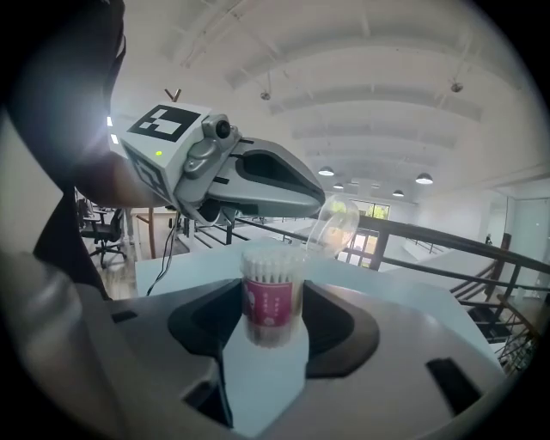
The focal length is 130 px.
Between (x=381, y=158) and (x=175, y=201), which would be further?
(x=381, y=158)

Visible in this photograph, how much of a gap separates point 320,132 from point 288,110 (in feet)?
4.825

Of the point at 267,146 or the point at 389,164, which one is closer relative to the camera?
the point at 267,146

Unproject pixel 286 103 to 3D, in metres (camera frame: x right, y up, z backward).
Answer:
(0.319, 3.196, -2.921)

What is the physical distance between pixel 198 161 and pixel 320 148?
5839mm

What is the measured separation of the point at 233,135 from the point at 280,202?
0.299ft

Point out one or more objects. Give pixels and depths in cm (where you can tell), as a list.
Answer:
- cotton swab container [273, 296]: 7.3 cm
- clear lid [336, 226]

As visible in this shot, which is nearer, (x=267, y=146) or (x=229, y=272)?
(x=267, y=146)

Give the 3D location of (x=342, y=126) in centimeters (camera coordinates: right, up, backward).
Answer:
(214.2, 290.3, -335.4)

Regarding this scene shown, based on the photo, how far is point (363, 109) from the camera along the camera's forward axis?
2390 mm

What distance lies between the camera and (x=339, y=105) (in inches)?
100.02

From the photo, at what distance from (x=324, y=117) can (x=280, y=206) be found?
454.4cm

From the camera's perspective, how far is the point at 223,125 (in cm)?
10.7

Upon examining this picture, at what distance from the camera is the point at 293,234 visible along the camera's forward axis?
1.029m

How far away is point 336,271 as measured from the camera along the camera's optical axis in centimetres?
59.3

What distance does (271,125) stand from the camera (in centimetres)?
379.6

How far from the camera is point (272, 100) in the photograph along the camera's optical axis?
9.316 ft

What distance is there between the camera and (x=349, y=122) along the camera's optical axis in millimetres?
3064
